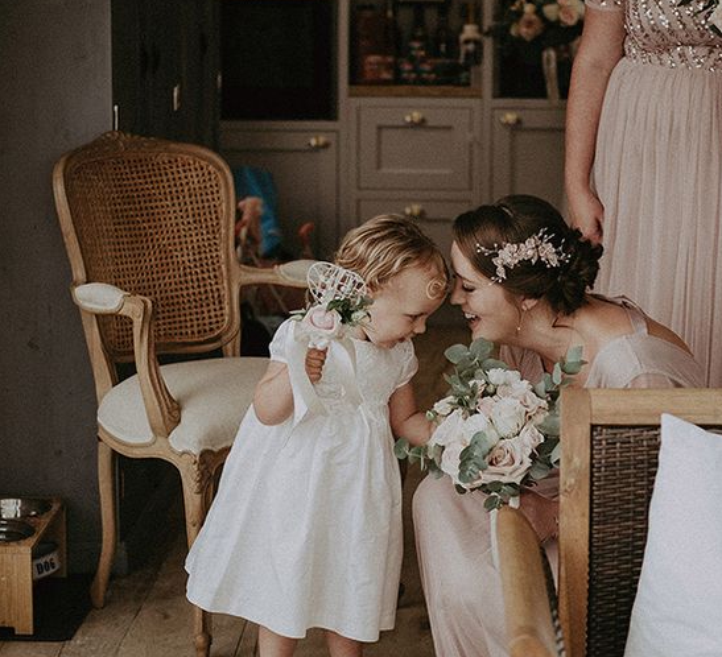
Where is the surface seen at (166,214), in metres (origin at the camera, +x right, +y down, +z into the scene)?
(-0.48, -0.28, 3.93)

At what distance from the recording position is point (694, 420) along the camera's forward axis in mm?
2025

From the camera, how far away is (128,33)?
394 centimetres

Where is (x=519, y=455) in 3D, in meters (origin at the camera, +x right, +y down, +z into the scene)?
(0.24, 0.19, 2.41)

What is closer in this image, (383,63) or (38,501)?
(38,501)

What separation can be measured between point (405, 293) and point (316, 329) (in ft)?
0.76

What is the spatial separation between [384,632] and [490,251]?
115 cm

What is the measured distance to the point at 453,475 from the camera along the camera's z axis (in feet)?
8.12

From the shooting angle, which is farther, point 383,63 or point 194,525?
point 383,63

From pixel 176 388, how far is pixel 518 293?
1.05 meters

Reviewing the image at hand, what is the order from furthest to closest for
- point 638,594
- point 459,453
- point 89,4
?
point 89,4 → point 459,453 → point 638,594

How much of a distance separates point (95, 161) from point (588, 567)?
206cm

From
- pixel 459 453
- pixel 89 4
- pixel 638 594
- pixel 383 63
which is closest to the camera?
pixel 638 594

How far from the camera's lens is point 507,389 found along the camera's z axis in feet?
8.07

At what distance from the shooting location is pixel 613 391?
6.71ft

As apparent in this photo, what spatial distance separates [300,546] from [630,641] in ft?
3.48

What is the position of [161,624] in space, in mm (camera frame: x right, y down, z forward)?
(-449, 667, 3562)

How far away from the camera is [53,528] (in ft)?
12.5

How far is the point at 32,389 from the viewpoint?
3853 millimetres

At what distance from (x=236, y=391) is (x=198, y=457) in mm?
220

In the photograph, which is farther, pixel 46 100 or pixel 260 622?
pixel 46 100

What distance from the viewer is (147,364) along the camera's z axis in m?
3.35

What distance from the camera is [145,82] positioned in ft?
13.7
